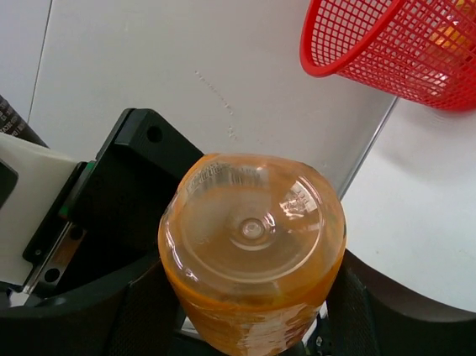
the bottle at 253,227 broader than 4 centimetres yes
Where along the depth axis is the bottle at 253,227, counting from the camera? 10.9 centimetres
